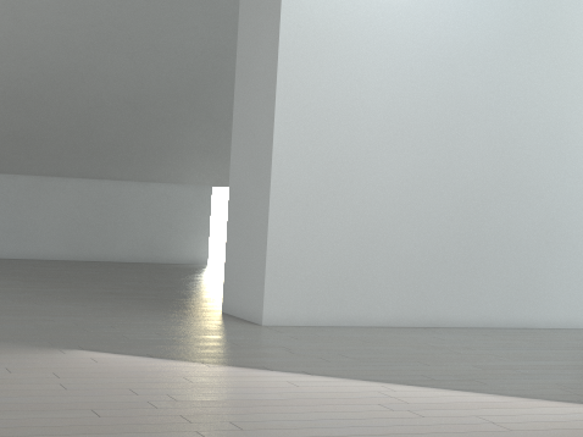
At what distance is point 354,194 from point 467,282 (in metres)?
1.11

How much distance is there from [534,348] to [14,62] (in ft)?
18.3

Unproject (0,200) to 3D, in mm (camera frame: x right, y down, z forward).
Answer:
(-3109, -189, 11338)

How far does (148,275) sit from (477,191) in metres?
3.85

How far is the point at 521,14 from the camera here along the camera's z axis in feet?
25.9

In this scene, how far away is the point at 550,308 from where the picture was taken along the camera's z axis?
814cm

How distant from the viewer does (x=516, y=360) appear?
20.8 ft

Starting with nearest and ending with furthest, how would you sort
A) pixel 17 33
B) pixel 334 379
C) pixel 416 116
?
pixel 334 379 < pixel 416 116 < pixel 17 33

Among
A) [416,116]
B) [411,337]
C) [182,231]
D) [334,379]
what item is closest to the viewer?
[334,379]

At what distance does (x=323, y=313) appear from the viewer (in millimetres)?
7324

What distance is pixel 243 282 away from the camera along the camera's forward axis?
24.4ft

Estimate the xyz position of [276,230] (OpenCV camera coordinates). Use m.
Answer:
(-0.10, 0.08, 7.14)

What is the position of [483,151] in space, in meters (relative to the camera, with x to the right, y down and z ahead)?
(1.35, -0.47, 7.82)

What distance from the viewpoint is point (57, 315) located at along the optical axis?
22.7 ft

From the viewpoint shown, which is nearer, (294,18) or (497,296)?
(294,18)

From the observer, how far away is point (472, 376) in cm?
563

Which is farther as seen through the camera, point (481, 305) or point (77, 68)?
point (77, 68)

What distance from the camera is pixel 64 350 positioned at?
216 inches

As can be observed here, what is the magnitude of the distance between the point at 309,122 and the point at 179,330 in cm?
165

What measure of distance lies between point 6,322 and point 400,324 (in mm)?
2739

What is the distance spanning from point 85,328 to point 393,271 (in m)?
2.27

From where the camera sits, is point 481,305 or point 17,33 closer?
point 481,305

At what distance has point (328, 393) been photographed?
485 cm
